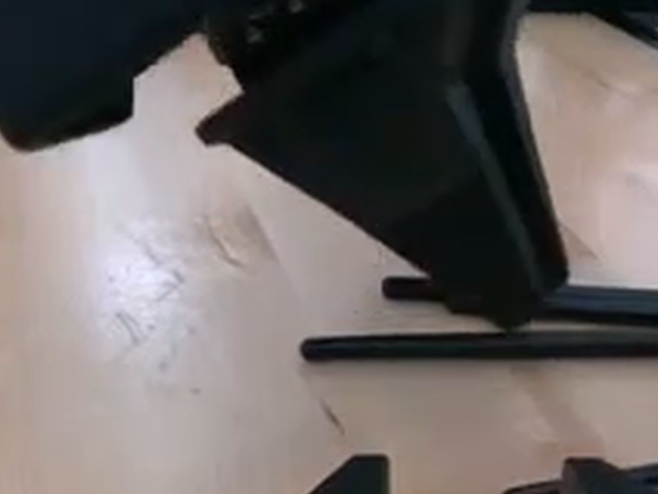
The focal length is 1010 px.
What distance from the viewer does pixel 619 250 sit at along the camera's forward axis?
11.65 inches

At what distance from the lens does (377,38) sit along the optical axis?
0.619ft

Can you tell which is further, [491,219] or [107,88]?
[491,219]

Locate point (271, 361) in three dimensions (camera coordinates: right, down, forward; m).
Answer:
(-0.013, 0.027, 0.233)

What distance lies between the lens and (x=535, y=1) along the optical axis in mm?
560

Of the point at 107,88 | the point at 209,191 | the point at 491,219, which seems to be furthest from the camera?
the point at 209,191

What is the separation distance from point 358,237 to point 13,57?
0.515 feet

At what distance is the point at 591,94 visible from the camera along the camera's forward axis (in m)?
0.432

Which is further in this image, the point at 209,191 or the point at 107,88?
the point at 209,191

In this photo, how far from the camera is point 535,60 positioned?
1.568ft

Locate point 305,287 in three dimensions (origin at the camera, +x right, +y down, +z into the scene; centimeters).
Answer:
(-0.6, 1.1, 26.7)

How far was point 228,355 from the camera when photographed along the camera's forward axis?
235 millimetres

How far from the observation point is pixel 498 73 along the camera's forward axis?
22.4 cm

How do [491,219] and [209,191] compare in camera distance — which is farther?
[209,191]

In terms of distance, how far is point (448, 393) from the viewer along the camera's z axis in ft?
0.739

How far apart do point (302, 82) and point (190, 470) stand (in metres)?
0.078

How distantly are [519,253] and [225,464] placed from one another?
0.245ft

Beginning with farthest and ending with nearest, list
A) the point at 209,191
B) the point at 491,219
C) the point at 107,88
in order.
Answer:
the point at 209,191 > the point at 491,219 > the point at 107,88

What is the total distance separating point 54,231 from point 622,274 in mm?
161

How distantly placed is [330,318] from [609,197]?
0.420 ft

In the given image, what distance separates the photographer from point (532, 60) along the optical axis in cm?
47.7

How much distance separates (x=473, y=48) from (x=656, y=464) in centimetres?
9.8

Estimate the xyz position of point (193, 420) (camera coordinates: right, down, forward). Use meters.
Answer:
(-0.028, 0.037, 0.212)
